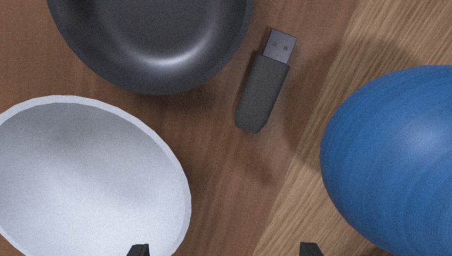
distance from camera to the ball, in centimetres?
7.0 centimetres

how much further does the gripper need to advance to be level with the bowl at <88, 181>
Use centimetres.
3.9 centimetres

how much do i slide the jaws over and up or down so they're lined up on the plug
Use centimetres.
right: 1.8 centimetres, then up: 6.6 centimetres

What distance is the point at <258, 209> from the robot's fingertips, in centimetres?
4.6 centimetres

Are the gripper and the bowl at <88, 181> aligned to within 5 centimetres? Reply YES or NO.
NO

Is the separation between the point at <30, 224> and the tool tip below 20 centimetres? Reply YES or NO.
YES

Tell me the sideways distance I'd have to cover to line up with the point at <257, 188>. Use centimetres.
right: 1.9 centimetres

